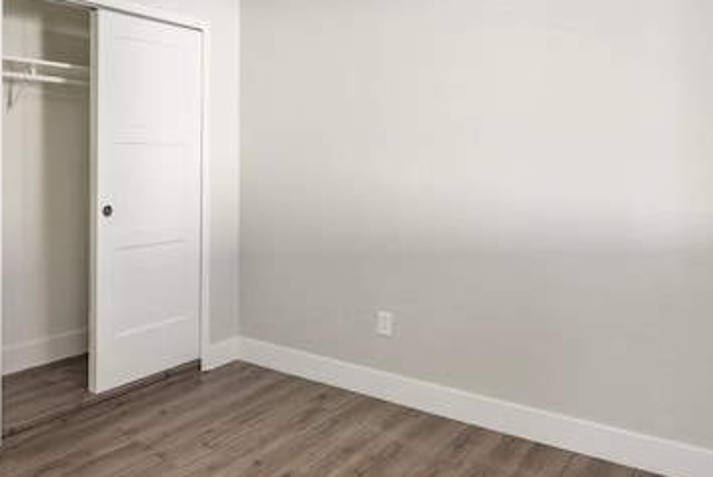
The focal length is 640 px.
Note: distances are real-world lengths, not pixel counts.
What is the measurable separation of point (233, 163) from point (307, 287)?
961 mm

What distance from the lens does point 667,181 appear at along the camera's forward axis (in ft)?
9.55

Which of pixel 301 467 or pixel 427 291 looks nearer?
pixel 301 467

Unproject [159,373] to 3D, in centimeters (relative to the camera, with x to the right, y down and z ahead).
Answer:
(-118, 80, 377)

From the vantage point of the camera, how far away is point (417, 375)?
3624mm

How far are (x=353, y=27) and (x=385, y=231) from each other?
1.19 metres

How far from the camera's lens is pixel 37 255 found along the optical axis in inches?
150

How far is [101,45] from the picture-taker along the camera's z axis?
322cm

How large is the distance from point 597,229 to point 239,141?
2.24 m

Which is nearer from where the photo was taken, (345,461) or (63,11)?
(345,461)

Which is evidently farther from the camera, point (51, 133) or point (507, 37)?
point (51, 133)

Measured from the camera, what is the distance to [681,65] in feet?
9.33

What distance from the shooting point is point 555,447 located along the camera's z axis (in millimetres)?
3224

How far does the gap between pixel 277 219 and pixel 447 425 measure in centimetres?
156

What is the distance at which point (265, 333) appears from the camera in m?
4.18

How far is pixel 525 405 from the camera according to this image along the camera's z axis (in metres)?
3.31

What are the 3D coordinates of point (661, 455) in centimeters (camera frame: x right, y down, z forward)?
(128, 92, 301)

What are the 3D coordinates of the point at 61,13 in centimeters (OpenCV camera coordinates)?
(-186, -142, 375)

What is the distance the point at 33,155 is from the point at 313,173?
1.74 metres

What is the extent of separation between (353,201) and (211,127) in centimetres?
104

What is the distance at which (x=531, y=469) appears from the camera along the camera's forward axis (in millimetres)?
2993
